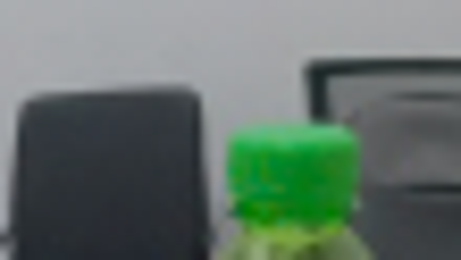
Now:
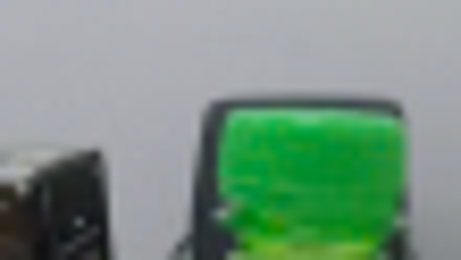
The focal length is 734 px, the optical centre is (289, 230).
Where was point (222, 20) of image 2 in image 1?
[47, 23]
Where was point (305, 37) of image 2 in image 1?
[123, 35]
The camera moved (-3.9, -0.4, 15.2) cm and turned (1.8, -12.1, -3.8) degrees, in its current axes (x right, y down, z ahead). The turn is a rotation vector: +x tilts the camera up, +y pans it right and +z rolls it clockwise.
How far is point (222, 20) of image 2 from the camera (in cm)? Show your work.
In image 1: (47, 23)
Lens distortion: too large to triangulate
Estimated depth ≈ 148.5 cm
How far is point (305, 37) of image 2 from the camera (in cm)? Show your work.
In image 1: (123, 35)
Lens distortion: too large to triangulate
Estimated depth ≈ 146.0 cm
